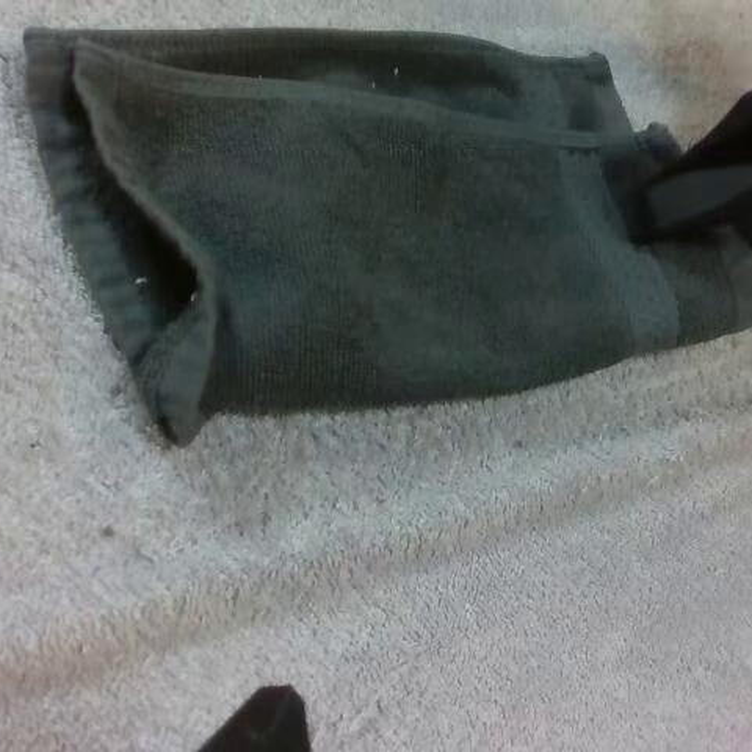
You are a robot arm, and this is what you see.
width of the towel at column 314, row 218 in scene - 153 mm.
